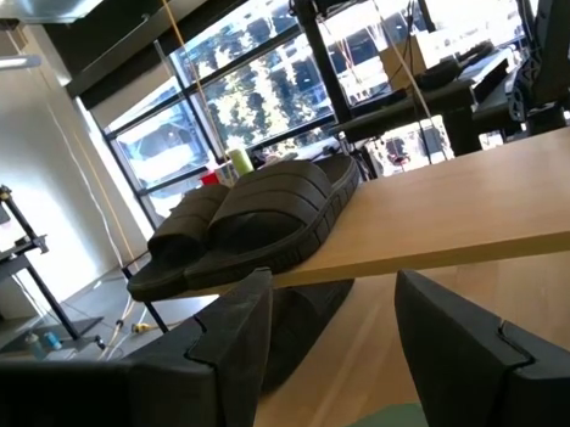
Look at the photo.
How far back from the lens is the surface at <464, 410>?
Its depth is about 0.07 m.
How far does the surface at <179, 218> lie from the point of view of this shot?
0.42 m, roughly.
Say which is more distant from the camera: the surface at <426, 236> or the surface at <5, 198>.
The more distant is the surface at <5, 198>.
Please give distance of the surface at <167, 124> from the surface at <194, 86>.
Around 0.49 m.
Say the depth of the surface at <22, 129>.
It's about 3.63 m away.
